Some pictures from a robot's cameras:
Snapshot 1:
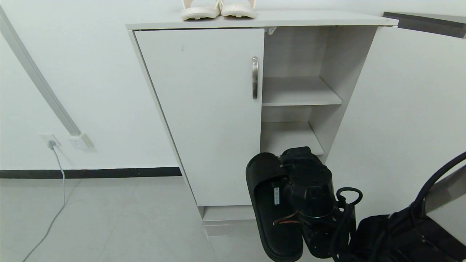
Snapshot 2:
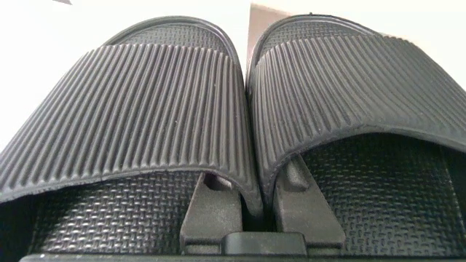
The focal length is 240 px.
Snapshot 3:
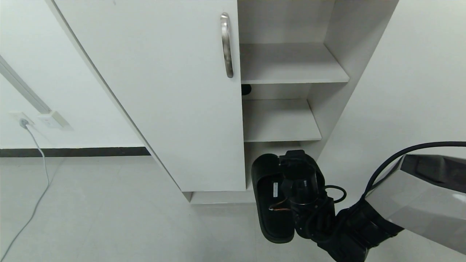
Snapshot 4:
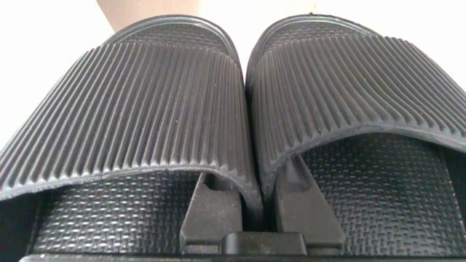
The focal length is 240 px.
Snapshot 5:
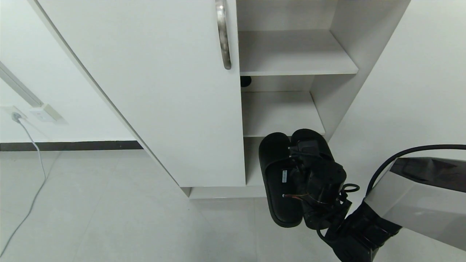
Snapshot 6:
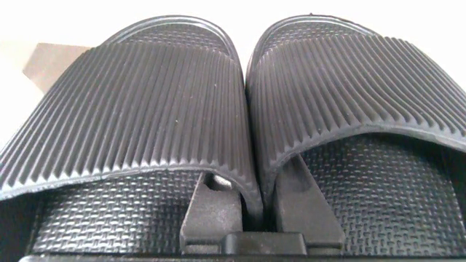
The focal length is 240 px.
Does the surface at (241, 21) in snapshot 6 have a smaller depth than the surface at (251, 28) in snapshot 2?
yes
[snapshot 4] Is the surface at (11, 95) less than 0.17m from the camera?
no
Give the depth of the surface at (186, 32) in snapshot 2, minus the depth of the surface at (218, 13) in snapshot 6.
-0.085m
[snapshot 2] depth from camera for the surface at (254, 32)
0.348m
